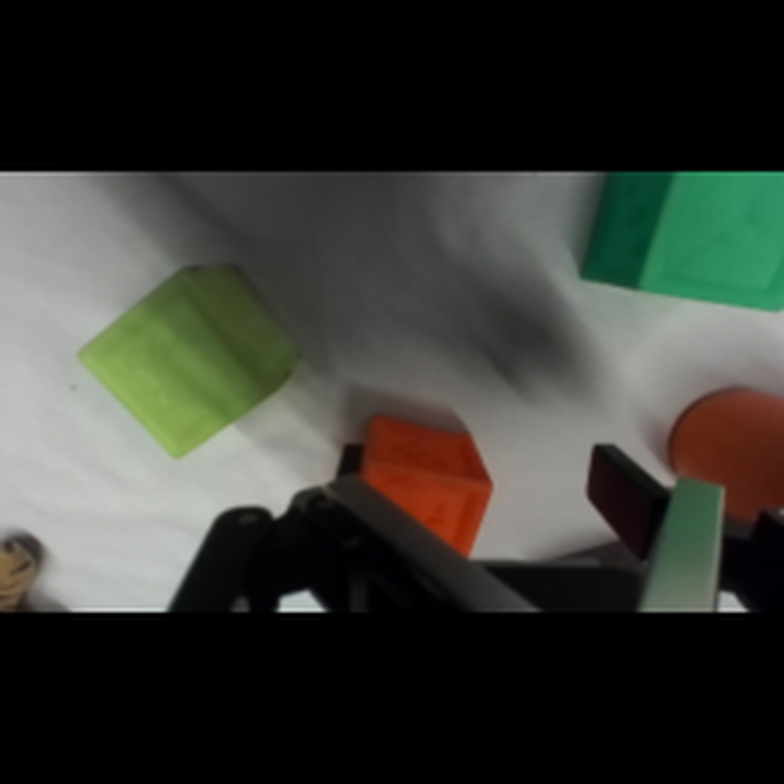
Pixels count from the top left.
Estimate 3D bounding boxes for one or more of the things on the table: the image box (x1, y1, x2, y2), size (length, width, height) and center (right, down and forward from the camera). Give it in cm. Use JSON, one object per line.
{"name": "green block", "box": [80, 266, 298, 458], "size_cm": [5.6, 5.4, 5.2], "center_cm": [-7.8, -1.6, 18.4]}

